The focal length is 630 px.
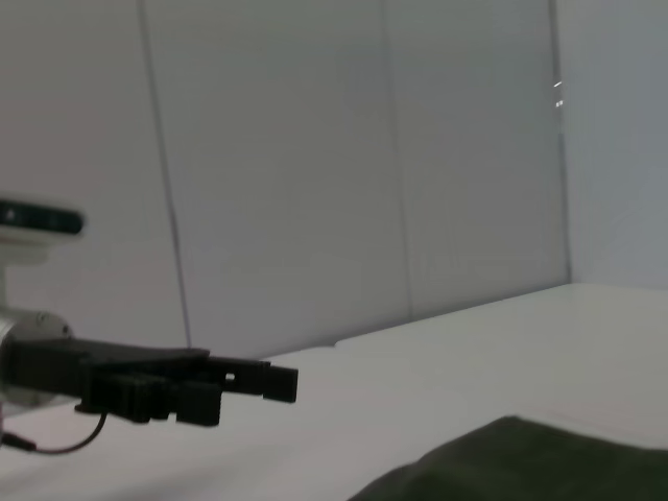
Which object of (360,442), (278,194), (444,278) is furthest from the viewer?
(444,278)

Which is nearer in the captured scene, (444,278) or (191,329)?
(191,329)

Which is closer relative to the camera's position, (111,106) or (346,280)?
(111,106)

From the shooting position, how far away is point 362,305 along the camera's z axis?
40.46 inches

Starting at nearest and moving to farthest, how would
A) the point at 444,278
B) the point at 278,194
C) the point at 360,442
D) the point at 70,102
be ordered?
the point at 360,442 → the point at 70,102 → the point at 278,194 → the point at 444,278

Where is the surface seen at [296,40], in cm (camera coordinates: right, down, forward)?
(-6.4, -31.3, 93.8)

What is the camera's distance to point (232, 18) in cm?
88.3

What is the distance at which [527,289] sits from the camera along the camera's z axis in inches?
48.34

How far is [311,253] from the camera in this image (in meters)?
0.971

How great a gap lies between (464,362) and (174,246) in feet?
1.358

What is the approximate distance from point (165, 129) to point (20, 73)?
0.583 feet

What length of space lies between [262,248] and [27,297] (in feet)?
1.023

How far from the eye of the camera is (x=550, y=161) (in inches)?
48.72

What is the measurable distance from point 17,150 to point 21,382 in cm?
44.1

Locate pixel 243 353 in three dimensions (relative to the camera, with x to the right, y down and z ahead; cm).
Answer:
(-14.0, 14.7, 91.9)

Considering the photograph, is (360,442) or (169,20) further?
(169,20)

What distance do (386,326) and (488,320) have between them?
16.6cm

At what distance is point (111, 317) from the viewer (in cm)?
82.2

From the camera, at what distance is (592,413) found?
1.952ft

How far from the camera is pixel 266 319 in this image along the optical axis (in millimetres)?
937

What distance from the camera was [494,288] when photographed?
118.4 centimetres

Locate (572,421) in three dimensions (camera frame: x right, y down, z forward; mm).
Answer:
(212, 154, 581)

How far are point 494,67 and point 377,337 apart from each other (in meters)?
0.544
